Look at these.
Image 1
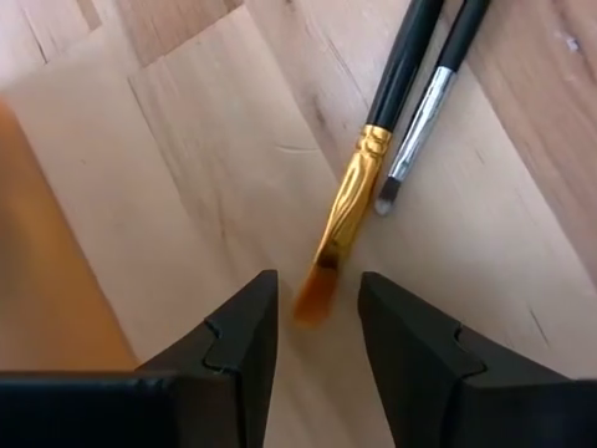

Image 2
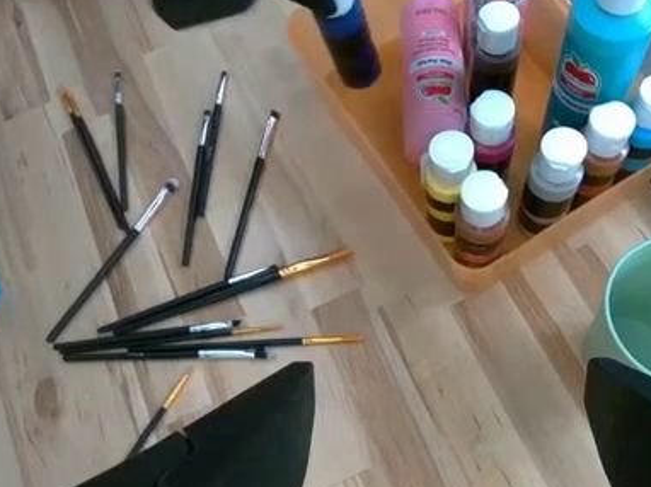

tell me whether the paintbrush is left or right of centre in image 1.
Right.
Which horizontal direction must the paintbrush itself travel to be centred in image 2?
Right.
